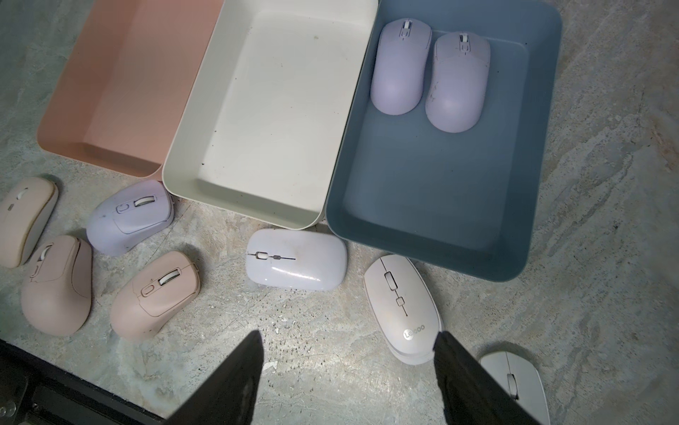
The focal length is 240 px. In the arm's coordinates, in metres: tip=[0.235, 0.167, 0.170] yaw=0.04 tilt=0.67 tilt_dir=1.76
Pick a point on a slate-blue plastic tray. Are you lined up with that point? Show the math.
Slate-blue plastic tray: pixel (440, 183)
Where the gripper would land, going straight down: (362, 294)
Offset right in the image ~ 0.089 m
Offset up in the image ~ 0.114 m
Image right, in the arm's axes = (cos(yaw), sin(yaw)) = (cos(0.04), sin(0.04)) = (0.999, 0.040)
Image up, in the arm's axes = (-sin(yaw), cos(yaw)) = (-0.040, 0.999)
Move = offset right * image right + offset up * image up = 0.089 * (0.999, 0.040) + 0.114 * (-0.040, 0.999) = (0.084, 0.117) m
Goal = tip + move = (0.235, 0.167) + (0.084, 0.117) = (0.319, 0.284) m
Distance to move = sqrt(0.084**2 + 0.117**2) = 0.144 m
Lined up (within 0.02 m)? 0.144 >= 0.02, so no
